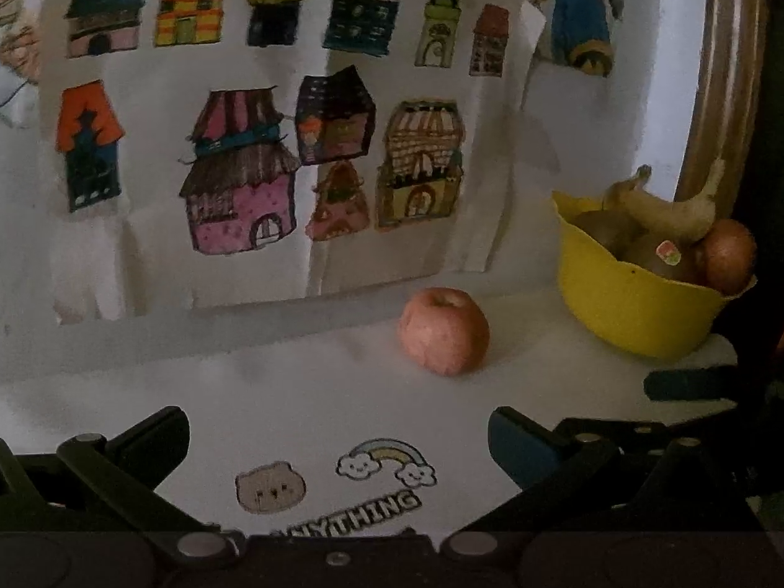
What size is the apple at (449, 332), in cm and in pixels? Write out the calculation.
Physical span ≈ 7.0 cm
Edges: (399, 320), (489, 342)
Apparent span = √((489 - 399)² + (342 - 320)²) = 93 px
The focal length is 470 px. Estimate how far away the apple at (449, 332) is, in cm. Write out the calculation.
Depth = focal length · physical span / apparent span = 470 · 7.0 / 93 = 35.4 cm
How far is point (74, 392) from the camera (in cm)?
28.8
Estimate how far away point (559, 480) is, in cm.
7.6
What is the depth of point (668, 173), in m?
0.424
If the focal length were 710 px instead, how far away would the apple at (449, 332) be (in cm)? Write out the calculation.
Depth = focal length · physical span / apparent span = 710 · 7.0 / 93 = 53.4 cm
